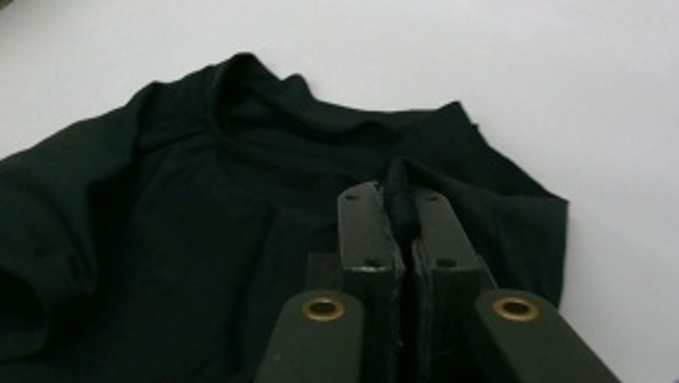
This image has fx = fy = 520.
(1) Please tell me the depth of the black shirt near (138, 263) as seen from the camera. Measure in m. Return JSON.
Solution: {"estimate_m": 0.220}
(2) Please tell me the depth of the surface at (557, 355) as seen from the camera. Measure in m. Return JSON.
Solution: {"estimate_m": 0.060}
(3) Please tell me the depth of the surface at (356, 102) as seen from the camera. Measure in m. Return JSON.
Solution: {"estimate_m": 0.277}
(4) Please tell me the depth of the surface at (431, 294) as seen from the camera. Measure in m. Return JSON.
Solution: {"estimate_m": 0.078}
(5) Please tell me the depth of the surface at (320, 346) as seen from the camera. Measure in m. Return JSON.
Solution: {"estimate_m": 0.062}
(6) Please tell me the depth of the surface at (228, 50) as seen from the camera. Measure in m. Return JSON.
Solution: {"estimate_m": 0.322}
